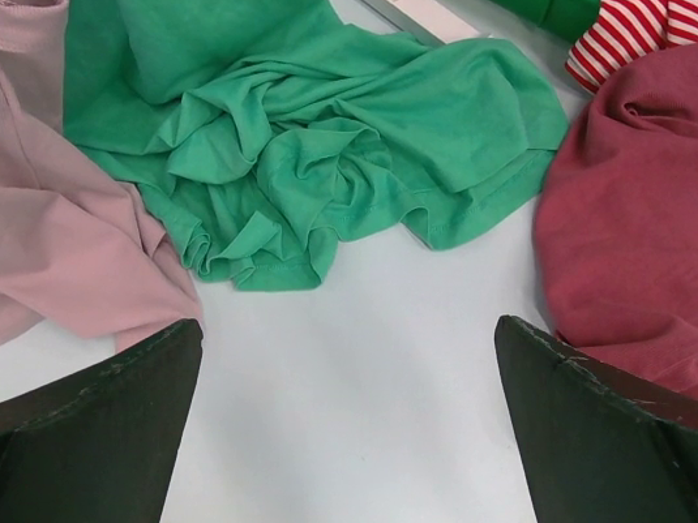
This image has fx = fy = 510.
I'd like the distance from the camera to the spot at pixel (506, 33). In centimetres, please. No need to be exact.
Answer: Somewhere near 44 centimetres.
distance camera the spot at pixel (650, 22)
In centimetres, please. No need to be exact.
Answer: That's 38 centimetres.
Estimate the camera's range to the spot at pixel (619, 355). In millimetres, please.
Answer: The camera is 303 millimetres from the spot at pixel (619, 355).
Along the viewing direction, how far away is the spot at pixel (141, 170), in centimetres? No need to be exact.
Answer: Somewhere near 39 centimetres.
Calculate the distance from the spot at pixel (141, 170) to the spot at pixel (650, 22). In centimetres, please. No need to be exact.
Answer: My estimate is 40 centimetres.
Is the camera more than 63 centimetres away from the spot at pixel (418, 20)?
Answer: no
